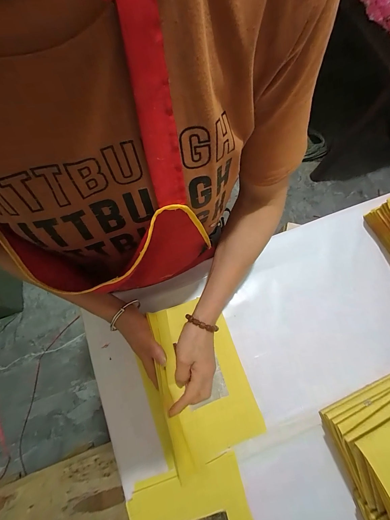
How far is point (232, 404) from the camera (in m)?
0.33
